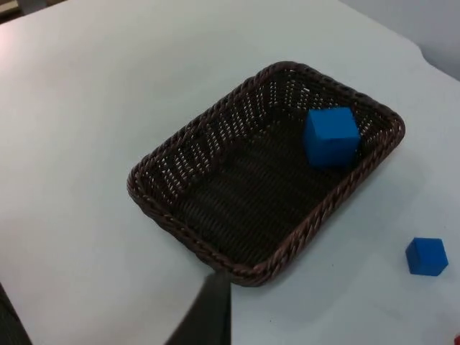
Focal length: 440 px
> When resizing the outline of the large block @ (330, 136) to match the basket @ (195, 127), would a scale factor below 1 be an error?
yes
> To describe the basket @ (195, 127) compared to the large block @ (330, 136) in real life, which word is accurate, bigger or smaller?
bigger
